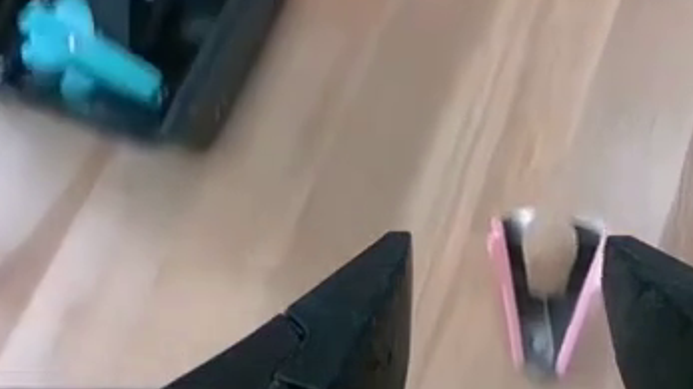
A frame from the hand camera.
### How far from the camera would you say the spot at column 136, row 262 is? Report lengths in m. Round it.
I'd say 0.28 metres.

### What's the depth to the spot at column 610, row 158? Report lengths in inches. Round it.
Close to 10 inches.

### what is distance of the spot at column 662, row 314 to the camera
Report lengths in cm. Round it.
Somewhere near 8 centimetres.

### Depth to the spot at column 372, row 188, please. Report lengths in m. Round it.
Its depth is about 0.27 metres.

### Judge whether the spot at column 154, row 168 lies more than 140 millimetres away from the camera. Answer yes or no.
Yes.

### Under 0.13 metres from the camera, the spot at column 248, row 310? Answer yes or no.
No.

